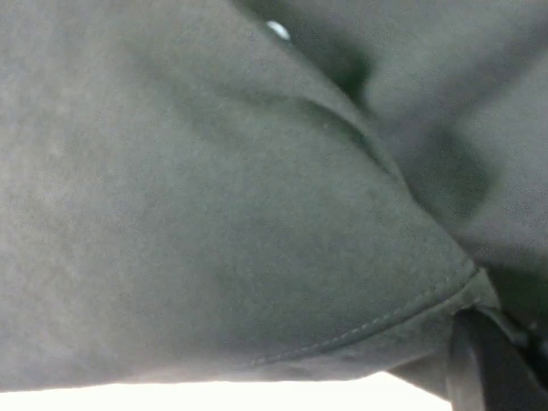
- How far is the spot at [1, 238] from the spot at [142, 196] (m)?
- 0.063 m
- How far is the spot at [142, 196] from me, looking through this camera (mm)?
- 163 mm
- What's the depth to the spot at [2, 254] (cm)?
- 19.1 cm
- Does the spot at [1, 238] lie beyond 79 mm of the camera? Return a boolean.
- true
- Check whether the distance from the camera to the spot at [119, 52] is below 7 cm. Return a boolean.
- false
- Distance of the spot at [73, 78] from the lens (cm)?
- 16.4 cm
